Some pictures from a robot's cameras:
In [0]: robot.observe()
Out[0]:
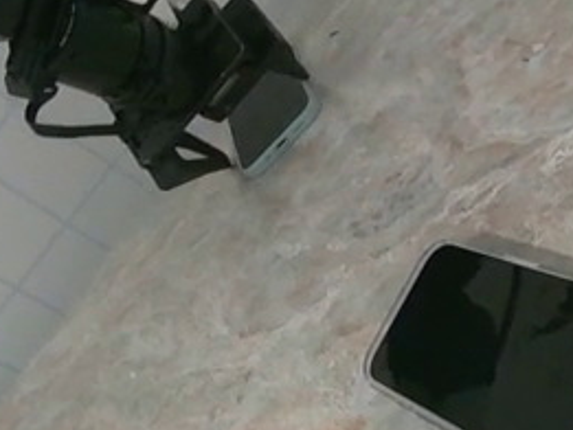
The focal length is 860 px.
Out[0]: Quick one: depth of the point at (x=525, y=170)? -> 39.6 cm
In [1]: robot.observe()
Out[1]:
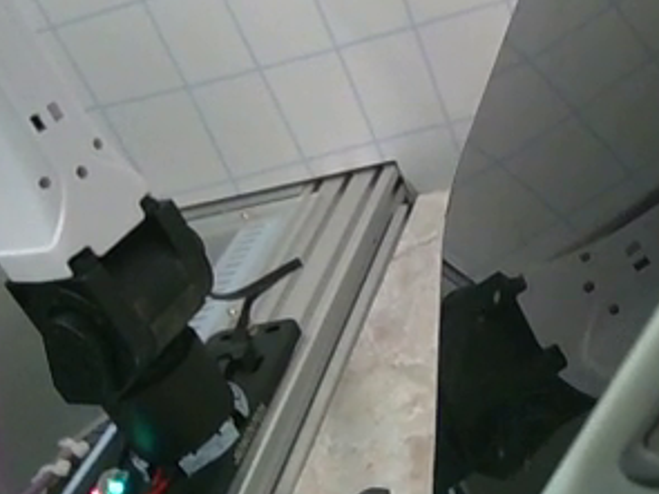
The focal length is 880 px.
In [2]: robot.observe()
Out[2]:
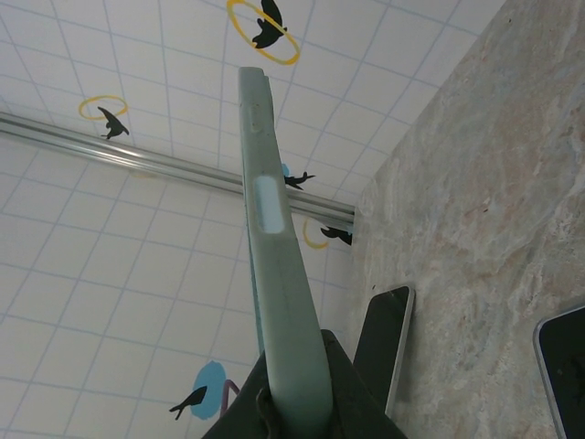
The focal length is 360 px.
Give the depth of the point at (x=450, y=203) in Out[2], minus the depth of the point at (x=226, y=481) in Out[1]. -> -12.4 cm
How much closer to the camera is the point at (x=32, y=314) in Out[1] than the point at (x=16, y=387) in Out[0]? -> 27.7 cm
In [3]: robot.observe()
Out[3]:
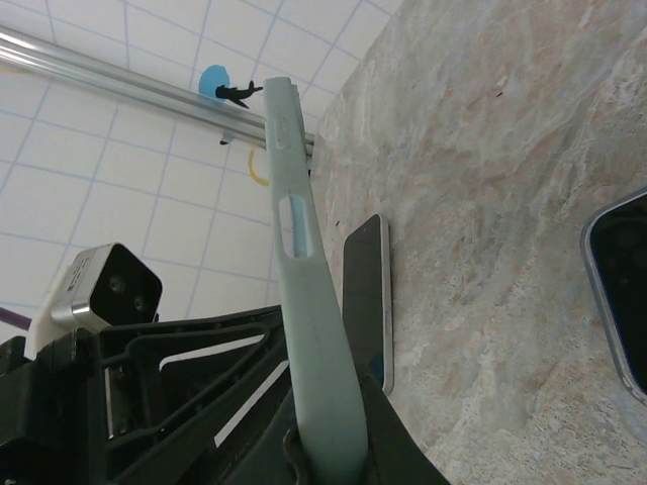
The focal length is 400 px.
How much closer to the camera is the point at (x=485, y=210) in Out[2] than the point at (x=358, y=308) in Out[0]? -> 12.9 cm
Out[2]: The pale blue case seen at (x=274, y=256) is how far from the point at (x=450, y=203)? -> 33.0 cm
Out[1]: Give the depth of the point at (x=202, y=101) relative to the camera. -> 77.7 cm
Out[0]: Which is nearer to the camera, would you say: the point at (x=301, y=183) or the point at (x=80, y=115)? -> The point at (x=301, y=183)
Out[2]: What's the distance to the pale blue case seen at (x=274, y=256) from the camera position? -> 8.2 cm
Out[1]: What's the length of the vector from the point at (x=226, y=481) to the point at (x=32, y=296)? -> 14.1 cm
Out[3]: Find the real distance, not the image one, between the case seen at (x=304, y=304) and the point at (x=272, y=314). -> 8.3 cm
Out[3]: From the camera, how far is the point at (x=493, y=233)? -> 22.3 cm
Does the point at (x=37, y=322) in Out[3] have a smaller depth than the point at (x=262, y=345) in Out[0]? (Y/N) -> Y
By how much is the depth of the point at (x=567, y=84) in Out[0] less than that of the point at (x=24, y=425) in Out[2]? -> 8.2 cm
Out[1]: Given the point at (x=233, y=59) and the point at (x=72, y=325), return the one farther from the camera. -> The point at (x=233, y=59)
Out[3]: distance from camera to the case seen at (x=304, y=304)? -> 7.7 cm
